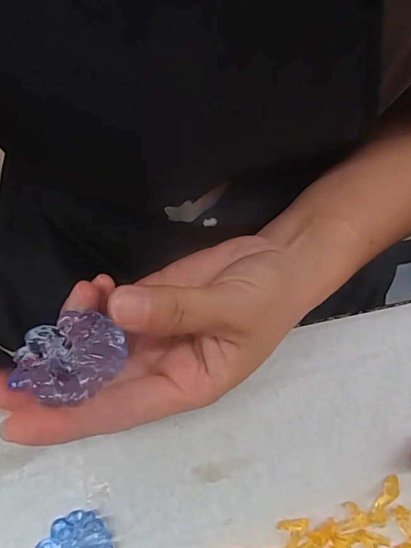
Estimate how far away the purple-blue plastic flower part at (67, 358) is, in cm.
15.1
